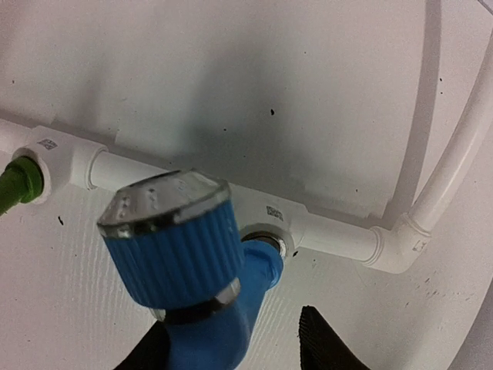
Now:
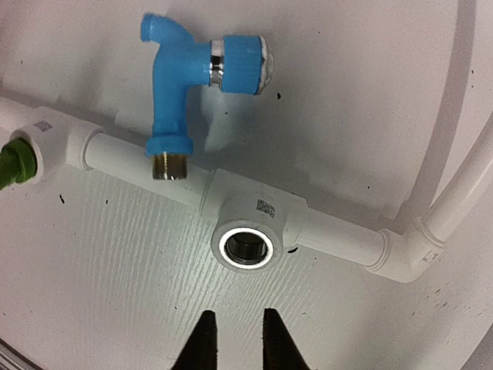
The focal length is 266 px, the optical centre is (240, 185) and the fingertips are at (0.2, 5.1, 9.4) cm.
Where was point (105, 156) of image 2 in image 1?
[112, 174]
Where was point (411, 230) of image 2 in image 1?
[399, 225]
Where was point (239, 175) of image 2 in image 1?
[244, 186]
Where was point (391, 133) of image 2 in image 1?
[373, 141]
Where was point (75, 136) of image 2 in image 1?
[80, 154]
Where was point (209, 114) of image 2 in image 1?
[210, 131]
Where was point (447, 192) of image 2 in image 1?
[428, 188]
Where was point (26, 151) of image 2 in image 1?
[33, 169]
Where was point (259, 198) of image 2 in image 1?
[267, 205]
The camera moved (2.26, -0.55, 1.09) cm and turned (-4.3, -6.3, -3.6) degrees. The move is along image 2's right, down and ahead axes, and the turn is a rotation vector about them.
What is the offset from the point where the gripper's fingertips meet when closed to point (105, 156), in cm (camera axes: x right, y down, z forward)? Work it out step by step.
In image 1: (112, 174)
Lens distortion: noticeable, but triangulation still works here
Without the rotation = (112, 174) rotated by (4.3, 6.3, 3.6) degrees = (147, 148)
Disparity in x = 147 - 105 = 42 px
Pixels from centre = 147 - 240 = -93 px
Depth = (focal length * move right - pixels from centre * move ahead) / disparity = (266 * 2.26 - (-93) * 1.09) / 42 = (601.16 - (-101.37)) / 42 = 702.53 / 42 = 16.7 cm
Right of the camera ≈ -9.3 cm
Down from the camera ≈ -2.0 cm
Offset = (right, down, depth) - fingertips = (-9.3, -2.0, 16.7) - (0.2, 5.1, 9.4) = (-9.5, -7.1, 7.3) cm
Is that point where the fingertips would close? no
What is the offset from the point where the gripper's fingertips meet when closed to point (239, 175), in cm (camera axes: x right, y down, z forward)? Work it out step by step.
In image 1: (244, 186)
Lens distortion: small
Without the rotation = (244, 186) rotated by (4.3, 6.3, 3.6) degrees = (274, 167)
Disparity in x = 274 - 239 = 35 px
Pixels from centre = 274 - 240 = 34 px
Depth = (focal length * move right - pixels from centre * move ahead) / disparity = (266 * 2.26 - 34 * 1.09) / 35 = (601.16 - 37.06) / 35 = 564.1 / 35 = 16.1 cm
Right of the camera = (x - centre x) * depth / focal length = (239 - 240) * 16.1 / 266 = -0.1 cm
Down from the camera = (y - centre y) * depth / focal length = (175 - 185) * 16.1 / 266 = -0.6 cm
Offset = (right, down, depth) - fingertips = (-0.1, -0.6, 16.1) - (0.2, 5.1, 9.4) = (-0.3, -5.7, 6.7) cm
Is that point where the fingertips would close? no
